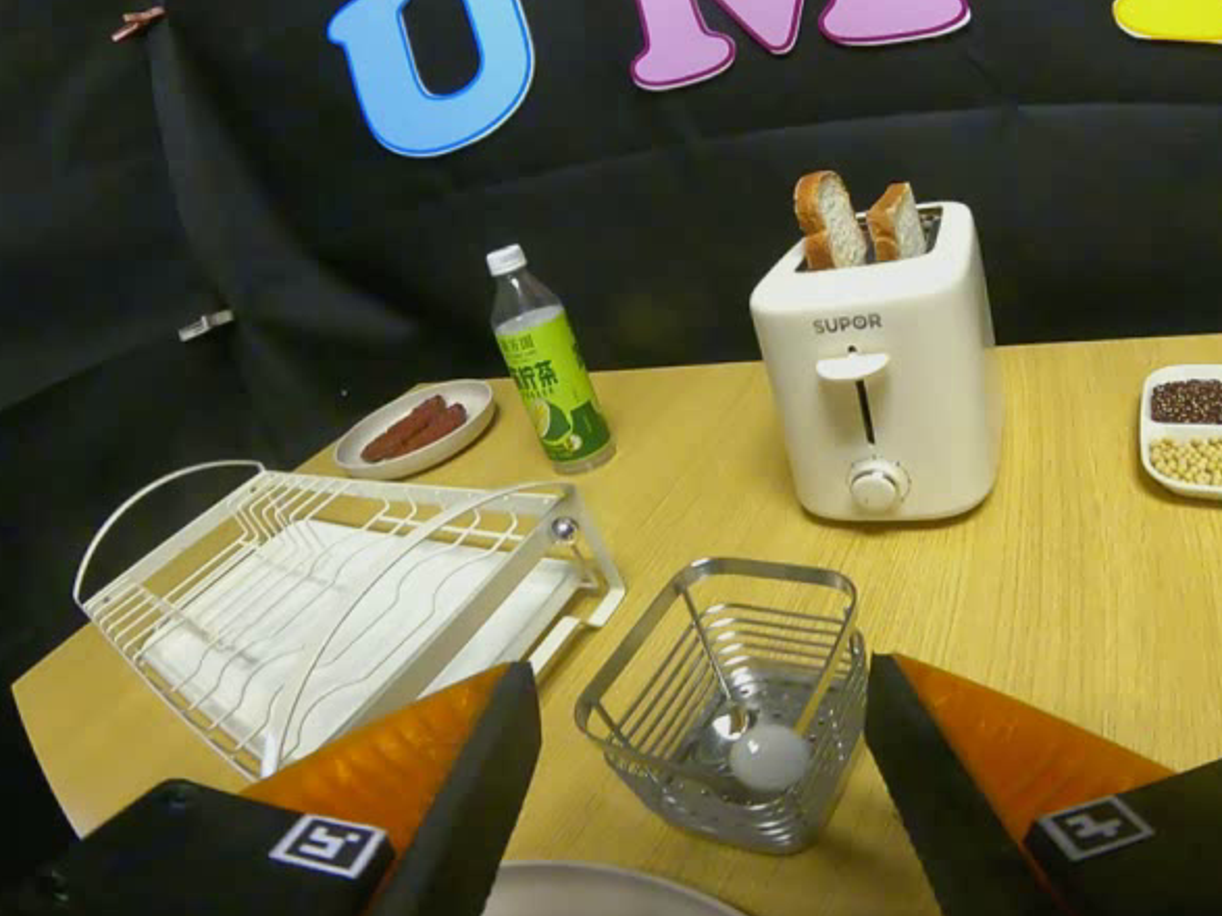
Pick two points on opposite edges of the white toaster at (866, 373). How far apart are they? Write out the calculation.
Actual span ≈ 11.8 cm
Edges: (773, 392), (992, 348)
Span in the image = √((992 − 773)² + (392 − 348)²) = 223 px
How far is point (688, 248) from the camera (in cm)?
69.4
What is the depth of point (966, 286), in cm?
31.6
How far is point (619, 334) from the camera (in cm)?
77.7
